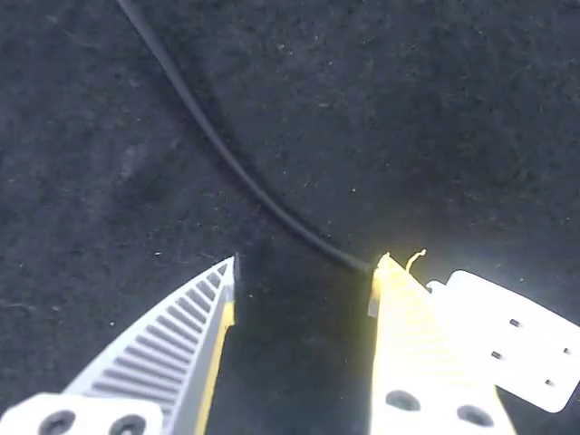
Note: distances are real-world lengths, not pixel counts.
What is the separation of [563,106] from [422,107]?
0.177 feet

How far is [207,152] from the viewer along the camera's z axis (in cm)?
13.3

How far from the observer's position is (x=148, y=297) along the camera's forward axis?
0.441ft

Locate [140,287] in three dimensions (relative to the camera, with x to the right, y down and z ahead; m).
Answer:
(-0.045, 0.025, 0.134)

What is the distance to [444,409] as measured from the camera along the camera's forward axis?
0.240 ft

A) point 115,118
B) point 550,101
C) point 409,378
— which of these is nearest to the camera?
point 409,378

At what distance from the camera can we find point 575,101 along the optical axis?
14.9 cm

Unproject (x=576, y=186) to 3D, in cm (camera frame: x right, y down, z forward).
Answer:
(11.0, -0.9, 15.3)

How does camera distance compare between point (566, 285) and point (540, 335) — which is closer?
point (540, 335)

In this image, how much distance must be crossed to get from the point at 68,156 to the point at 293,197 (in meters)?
0.071

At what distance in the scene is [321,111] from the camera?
0.448ft

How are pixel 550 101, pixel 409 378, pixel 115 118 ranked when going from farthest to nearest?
pixel 550 101 → pixel 115 118 → pixel 409 378

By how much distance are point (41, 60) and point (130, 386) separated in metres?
0.100

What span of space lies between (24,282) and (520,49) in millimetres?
182

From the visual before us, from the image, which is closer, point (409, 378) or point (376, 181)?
point (409, 378)

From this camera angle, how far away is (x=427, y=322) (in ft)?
0.319

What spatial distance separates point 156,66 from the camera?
5.04 inches

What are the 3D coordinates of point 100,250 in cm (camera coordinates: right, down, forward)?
(-5.7, 1.2, 13.1)

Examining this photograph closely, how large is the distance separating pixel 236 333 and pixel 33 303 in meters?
0.064

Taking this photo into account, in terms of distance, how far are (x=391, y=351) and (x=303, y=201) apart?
2.42 inches

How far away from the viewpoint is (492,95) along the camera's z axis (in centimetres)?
14.5

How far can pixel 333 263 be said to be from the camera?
0.465ft
